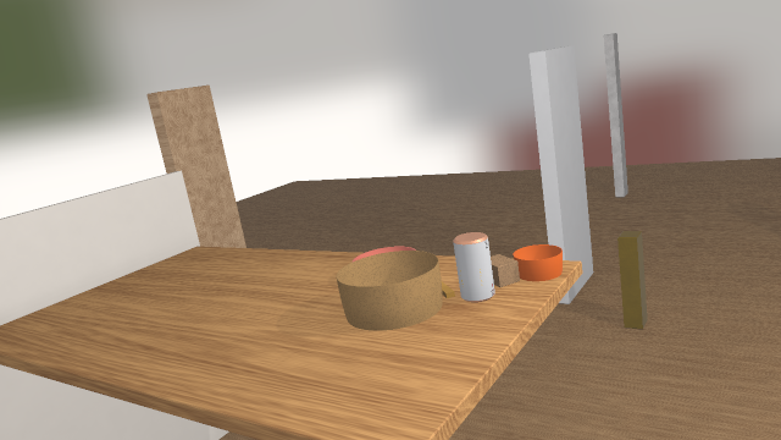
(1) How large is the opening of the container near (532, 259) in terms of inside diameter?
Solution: 9.6cm
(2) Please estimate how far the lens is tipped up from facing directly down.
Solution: 76 deg
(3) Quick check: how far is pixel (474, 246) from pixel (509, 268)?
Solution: 12.7cm
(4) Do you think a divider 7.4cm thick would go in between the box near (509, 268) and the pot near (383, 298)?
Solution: yes
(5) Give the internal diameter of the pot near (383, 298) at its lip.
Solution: 19.7cm
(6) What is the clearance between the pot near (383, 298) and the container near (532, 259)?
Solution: 16.5cm
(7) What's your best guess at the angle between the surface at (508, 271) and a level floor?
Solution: 89 deg
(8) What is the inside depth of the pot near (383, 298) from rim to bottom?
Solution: 8.0cm
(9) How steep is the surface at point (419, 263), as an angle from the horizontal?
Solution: 89 deg
